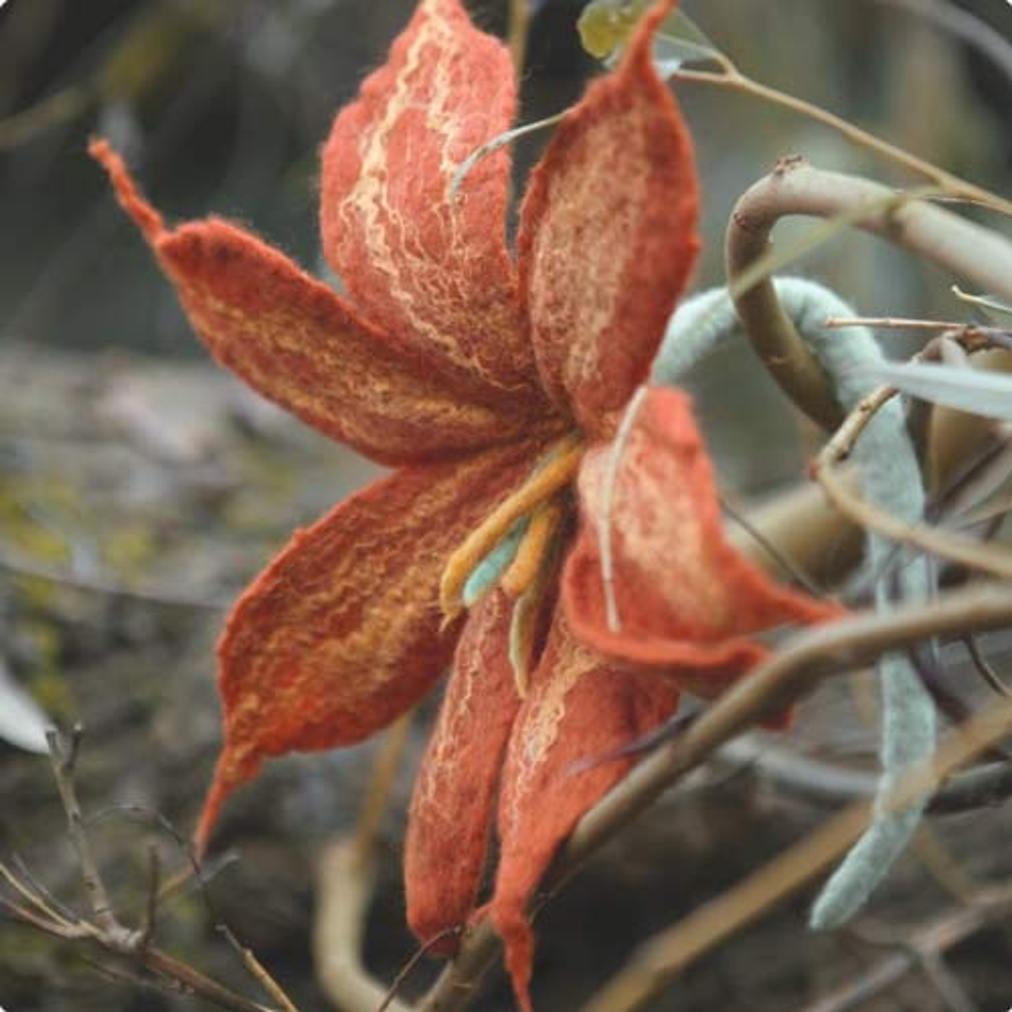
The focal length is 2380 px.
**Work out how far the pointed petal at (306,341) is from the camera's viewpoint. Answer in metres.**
approximately 0.615 m

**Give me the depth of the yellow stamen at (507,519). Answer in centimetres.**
approximately 58.7 cm

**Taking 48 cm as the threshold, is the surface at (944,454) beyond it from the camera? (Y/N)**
Y

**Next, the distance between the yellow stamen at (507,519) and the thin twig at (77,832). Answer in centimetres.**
approximately 14.4 cm

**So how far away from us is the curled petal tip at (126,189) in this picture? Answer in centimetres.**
approximately 62.0 cm

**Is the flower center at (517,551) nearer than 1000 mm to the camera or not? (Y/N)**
Y

